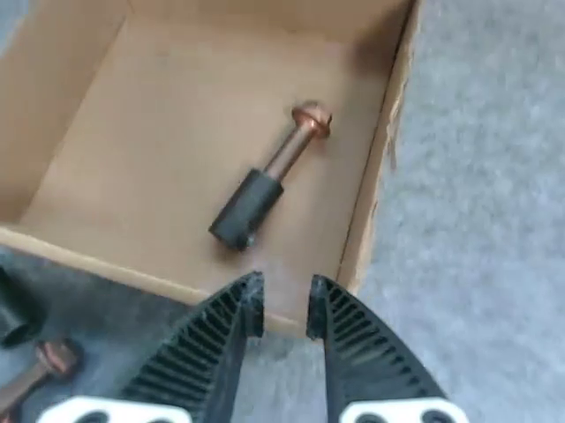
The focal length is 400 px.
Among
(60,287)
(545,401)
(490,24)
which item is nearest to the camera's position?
(545,401)

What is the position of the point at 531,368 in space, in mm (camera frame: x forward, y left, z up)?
(158, -95, -62)

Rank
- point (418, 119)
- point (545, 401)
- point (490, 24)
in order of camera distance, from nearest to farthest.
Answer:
point (545, 401) → point (418, 119) → point (490, 24)

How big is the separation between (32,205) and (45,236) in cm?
1.8

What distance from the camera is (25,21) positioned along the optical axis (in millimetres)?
160

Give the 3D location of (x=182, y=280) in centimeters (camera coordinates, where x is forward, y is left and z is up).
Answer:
(17.2, 4.8, -3.0)

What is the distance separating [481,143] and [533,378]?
105 mm

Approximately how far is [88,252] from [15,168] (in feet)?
0.155

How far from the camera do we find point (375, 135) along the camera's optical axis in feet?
0.616

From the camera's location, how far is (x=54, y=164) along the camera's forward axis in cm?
19.3

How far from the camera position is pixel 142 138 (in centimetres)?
19.7

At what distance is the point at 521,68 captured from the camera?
8.15 inches

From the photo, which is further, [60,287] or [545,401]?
[60,287]

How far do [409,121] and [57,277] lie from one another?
179 mm

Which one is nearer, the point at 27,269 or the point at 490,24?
the point at 27,269

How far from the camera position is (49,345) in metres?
0.153

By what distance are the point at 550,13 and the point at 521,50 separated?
0.114 feet

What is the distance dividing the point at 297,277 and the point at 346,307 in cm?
6.6

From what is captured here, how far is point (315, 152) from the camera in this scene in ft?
0.631

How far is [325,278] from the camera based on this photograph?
12.4 centimetres

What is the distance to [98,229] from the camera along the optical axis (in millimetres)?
181

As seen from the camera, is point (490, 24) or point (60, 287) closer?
point (60, 287)

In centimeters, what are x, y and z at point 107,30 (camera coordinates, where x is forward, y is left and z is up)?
(20.8, 9.7, 9.5)
